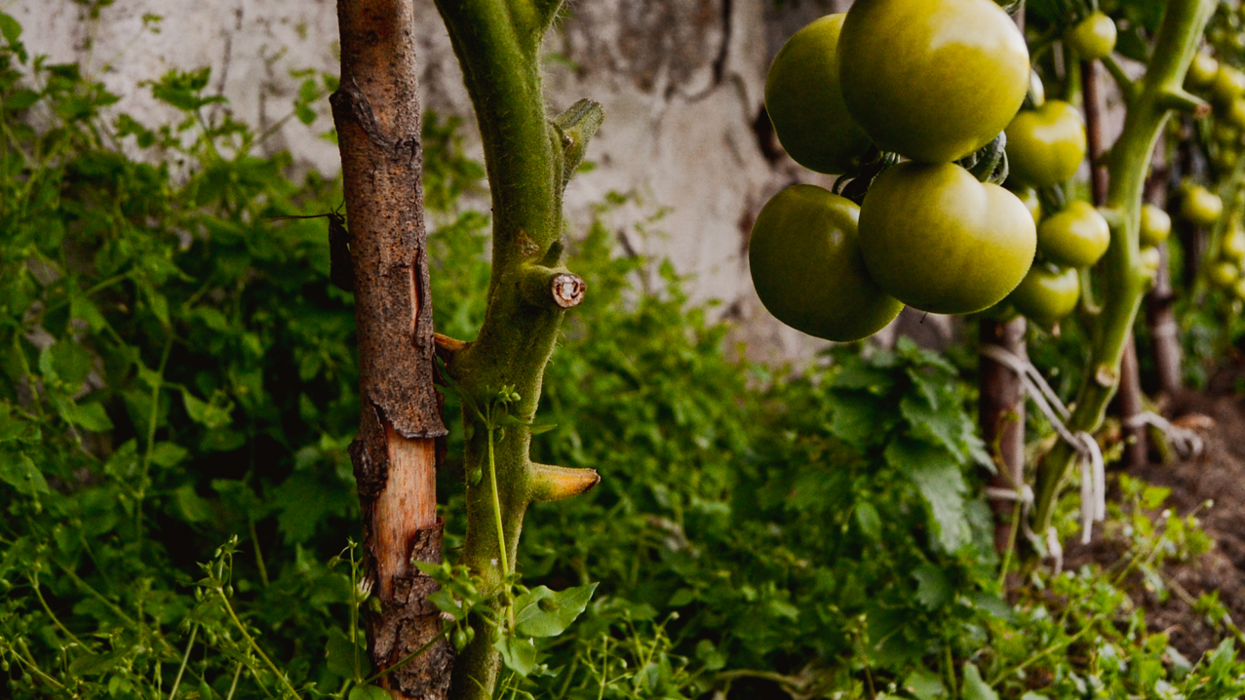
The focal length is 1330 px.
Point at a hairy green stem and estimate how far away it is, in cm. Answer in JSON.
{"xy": [1171, 66], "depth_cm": 81.7}
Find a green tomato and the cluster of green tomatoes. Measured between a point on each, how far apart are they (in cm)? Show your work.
Green tomato: at (931, 66), depth ≈ 43.2 cm
Cluster of green tomatoes: at (913, 104), depth ≈ 43.4 cm
Offset across the image ≈ 1.3 cm
Depth offset = 43.4 − 43.2 = 0.2 cm
Total distance = √(offset across the image² + depth offset²) = √(1.3² + 0.2²) = 1.3 cm
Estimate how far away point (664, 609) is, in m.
0.80
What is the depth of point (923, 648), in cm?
76.0
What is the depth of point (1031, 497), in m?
0.87
